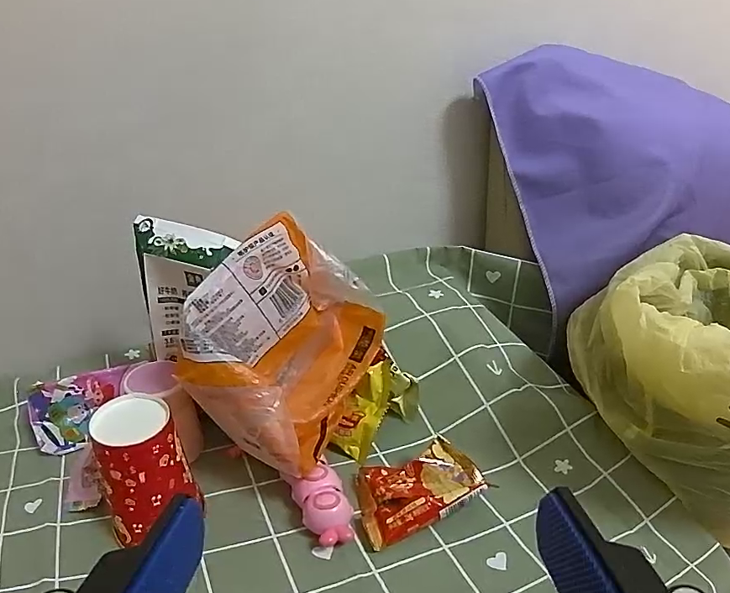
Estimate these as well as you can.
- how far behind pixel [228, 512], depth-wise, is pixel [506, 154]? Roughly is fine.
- 16 cm
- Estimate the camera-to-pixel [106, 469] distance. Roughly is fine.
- 25 cm
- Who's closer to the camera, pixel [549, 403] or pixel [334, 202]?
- pixel [549, 403]
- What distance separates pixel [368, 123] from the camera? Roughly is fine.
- 46 cm
